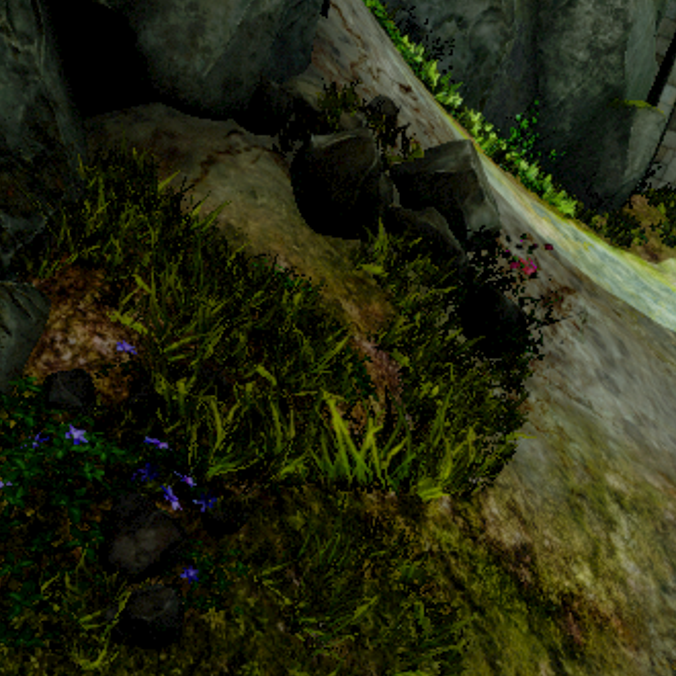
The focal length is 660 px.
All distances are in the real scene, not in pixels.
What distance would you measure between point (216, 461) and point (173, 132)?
10.7ft

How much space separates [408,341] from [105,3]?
9.87ft

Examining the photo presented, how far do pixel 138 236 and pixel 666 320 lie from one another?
827 centimetres

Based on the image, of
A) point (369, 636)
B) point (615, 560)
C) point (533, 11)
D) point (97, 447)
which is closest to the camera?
point (97, 447)

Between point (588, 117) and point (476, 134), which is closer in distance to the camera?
point (476, 134)

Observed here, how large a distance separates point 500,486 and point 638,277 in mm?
8055

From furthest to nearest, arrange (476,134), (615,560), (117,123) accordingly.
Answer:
(476,134) → (117,123) → (615,560)

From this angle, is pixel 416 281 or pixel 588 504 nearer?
pixel 588 504

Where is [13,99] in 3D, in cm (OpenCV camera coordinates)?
(-189, -138, 398)

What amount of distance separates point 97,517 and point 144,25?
11.3 ft

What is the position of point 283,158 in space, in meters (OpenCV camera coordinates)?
(-0.44, -1.44, 5.49)

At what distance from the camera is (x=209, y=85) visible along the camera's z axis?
480 centimetres

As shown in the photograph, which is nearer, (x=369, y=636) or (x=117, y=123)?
(x=369, y=636)

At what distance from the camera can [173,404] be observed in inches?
129

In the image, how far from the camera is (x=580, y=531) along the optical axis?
4571 millimetres

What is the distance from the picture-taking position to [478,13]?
11.4 meters

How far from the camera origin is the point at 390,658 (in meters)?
3.01

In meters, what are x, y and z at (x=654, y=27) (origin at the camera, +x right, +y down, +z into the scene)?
(6.43, -6.22, 13.60)

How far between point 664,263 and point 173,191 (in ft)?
37.0

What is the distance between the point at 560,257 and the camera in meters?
8.71

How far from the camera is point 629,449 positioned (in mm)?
5793

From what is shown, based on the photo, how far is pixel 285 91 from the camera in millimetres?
5472

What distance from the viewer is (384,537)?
3502 millimetres
